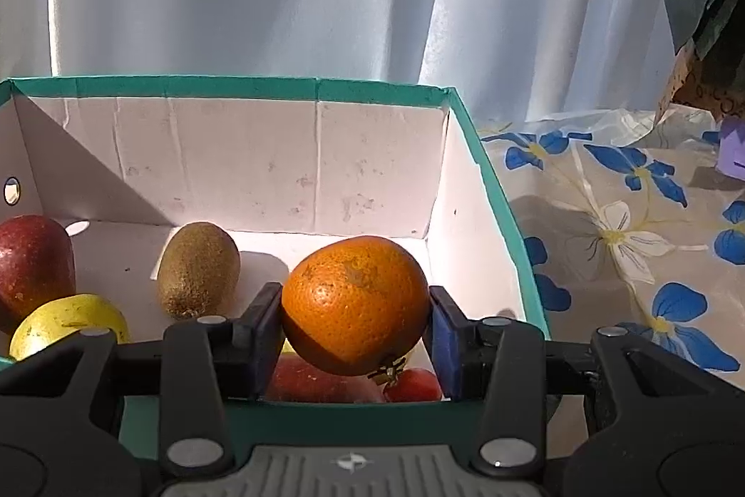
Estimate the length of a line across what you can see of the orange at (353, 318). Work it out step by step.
Real size ≈ 3.5 cm
Endpoints: (348, 377), (362, 236)
Size in pixels = √((362 - 348)² + (377 - 236)²) = 142 px
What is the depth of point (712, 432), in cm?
5.1
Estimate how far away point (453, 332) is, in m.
0.102
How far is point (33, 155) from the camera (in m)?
0.318
